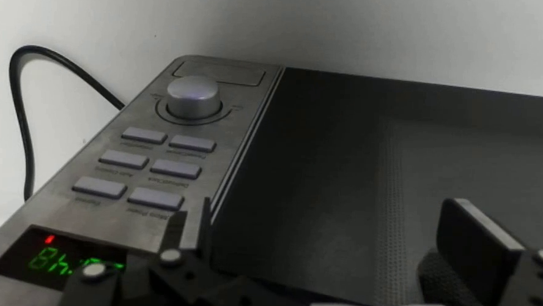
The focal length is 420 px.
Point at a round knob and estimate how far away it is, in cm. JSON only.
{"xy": [194, 93], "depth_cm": 23.5}
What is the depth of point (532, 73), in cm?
26.7
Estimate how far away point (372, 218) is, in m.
0.183
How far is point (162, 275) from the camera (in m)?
0.107
